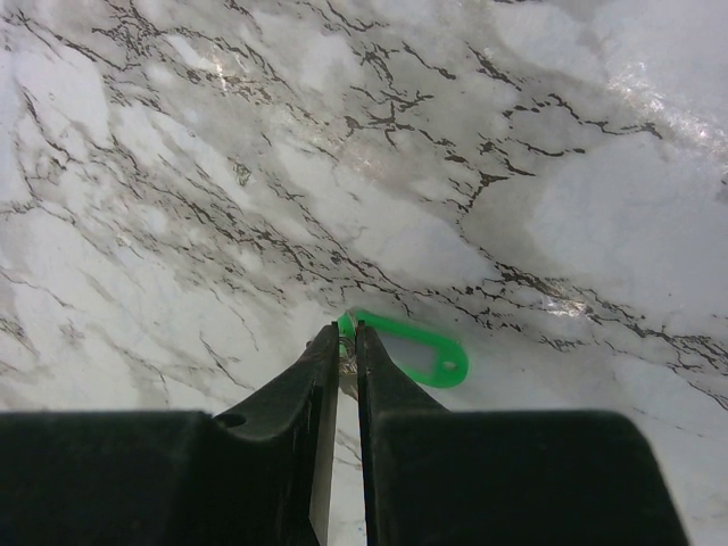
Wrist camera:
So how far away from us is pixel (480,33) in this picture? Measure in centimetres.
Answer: About 10.9 centimetres.
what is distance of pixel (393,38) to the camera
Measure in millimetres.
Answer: About 116 millimetres.
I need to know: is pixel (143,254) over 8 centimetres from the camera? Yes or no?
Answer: Yes.
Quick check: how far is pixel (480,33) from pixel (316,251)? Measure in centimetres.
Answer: About 8.1 centimetres.
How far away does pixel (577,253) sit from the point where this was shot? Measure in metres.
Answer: About 0.124 metres.
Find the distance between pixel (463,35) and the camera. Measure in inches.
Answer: About 4.4 inches.
